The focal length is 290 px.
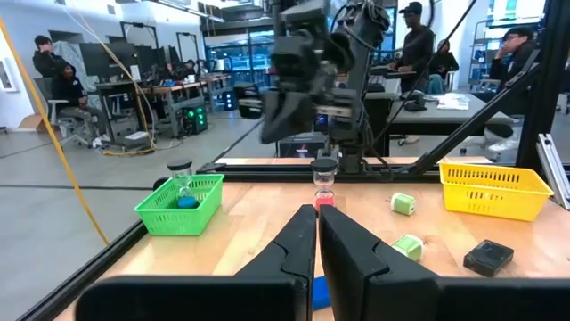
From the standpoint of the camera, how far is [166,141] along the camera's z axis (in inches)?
163.31

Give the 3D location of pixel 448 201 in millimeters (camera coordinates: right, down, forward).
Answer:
(285, 67, 506)

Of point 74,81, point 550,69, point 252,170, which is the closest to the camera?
point 550,69

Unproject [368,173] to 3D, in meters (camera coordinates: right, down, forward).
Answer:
(0.183, 0.023, 0.653)

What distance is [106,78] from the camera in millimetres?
3619

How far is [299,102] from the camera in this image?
14.64 inches

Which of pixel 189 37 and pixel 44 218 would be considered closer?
pixel 44 218

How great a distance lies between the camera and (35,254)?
185.5 centimetres

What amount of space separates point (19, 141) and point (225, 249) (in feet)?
20.57

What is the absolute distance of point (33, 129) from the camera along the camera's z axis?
5.22 meters

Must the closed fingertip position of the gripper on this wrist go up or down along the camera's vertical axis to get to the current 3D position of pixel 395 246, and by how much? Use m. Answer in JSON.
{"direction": "down", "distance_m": 0.093}

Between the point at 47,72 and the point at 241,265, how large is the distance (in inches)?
178.53

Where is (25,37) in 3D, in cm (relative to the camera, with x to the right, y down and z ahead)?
(-378.1, -182.1, 413.4)

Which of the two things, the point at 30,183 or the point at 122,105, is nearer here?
the point at 30,183

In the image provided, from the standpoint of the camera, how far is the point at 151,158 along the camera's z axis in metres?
3.63

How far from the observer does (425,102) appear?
1075 mm

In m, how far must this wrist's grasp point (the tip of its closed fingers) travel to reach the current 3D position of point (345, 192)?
0.52

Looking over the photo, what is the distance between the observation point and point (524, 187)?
0.51 m

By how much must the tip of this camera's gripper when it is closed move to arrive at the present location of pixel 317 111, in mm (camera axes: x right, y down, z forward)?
(31, -89, 284)

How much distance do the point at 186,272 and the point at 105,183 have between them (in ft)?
10.15

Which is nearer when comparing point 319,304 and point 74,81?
point 319,304

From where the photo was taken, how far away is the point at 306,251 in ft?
0.23

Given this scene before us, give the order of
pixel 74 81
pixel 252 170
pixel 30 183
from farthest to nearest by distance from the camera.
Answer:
pixel 74 81
pixel 30 183
pixel 252 170

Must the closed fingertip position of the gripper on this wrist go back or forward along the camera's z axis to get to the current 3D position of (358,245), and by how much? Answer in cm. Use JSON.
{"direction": "back", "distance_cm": 3.7}

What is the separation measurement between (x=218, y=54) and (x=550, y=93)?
4716mm

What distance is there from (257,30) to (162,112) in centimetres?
194.1

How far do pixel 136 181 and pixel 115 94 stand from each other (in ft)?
4.86
